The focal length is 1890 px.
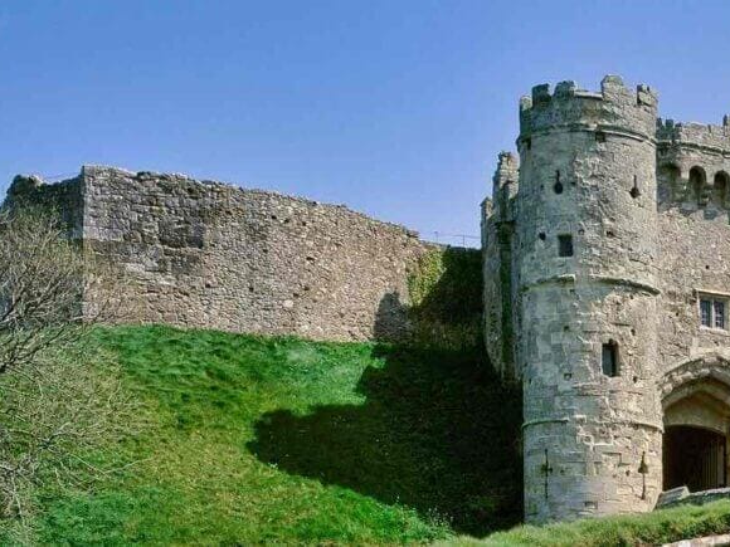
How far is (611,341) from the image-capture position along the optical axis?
37.8 metres

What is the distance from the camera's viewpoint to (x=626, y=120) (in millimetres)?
38983

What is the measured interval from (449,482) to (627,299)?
17.1 ft

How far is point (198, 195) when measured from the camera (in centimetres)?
4327

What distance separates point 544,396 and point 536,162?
193 inches

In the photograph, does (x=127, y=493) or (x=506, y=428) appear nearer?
(x=127, y=493)

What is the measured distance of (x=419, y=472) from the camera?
38847 mm

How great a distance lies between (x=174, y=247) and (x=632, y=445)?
1191 cm

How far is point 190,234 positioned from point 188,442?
7013mm

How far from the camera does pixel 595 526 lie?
20.6 metres

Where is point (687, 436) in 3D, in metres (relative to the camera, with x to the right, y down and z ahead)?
(7.26, 3.68, 42.43)

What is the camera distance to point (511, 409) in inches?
1644

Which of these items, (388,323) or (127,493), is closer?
(127,493)

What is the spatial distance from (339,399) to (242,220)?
17.0ft

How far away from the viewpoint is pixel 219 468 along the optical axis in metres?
36.7

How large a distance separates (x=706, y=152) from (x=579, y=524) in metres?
21.0

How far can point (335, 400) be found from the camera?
4103 centimetres

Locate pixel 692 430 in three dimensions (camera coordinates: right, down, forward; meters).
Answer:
(7.35, 3.53, 42.30)

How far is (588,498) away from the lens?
3636cm

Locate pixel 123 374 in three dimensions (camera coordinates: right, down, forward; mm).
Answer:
(-5048, 2109, 39487)

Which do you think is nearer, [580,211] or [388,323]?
[580,211]
